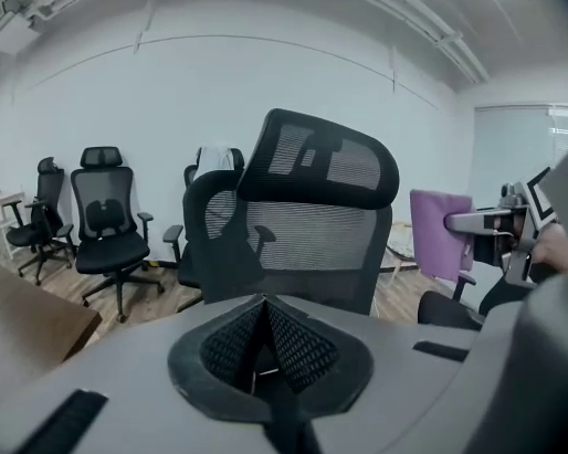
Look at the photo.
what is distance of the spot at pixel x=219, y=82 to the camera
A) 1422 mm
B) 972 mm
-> B) 972 mm
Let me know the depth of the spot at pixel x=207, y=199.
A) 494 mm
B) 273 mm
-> B) 273 mm
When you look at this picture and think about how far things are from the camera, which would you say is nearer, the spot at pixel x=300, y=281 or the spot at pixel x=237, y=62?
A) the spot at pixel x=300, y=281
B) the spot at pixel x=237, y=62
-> A) the spot at pixel x=300, y=281
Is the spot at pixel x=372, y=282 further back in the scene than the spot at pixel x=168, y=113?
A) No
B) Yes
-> A) No
